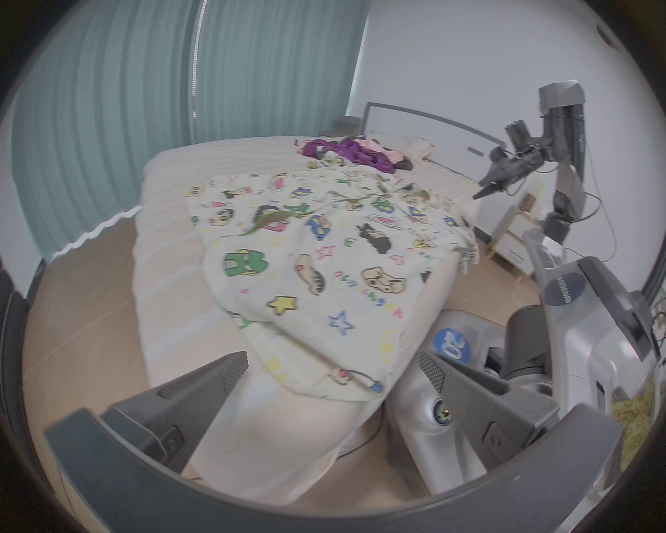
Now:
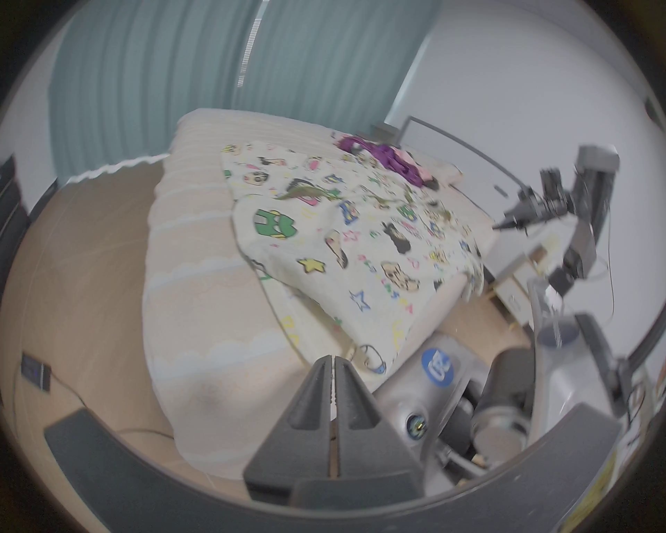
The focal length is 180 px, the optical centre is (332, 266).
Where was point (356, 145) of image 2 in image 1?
[319, 148]
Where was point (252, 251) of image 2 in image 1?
[226, 302]
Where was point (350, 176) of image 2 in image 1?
[318, 184]
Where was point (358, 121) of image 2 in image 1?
[320, 121]
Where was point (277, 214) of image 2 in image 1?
[246, 252]
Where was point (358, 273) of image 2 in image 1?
[336, 292]
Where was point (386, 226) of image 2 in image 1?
[362, 228]
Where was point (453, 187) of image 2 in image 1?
[428, 160]
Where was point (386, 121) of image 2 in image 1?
[347, 113]
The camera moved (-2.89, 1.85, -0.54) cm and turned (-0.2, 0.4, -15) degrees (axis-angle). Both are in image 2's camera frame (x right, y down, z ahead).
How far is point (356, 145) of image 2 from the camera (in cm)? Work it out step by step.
In image 1: (319, 148)
Lens distortion: too large to triangulate
Estimated depth ≈ 61.9 cm
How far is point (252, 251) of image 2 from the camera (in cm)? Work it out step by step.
In image 1: (226, 302)
Lens distortion: too large to triangulate
Estimated depth ≈ 14.9 cm
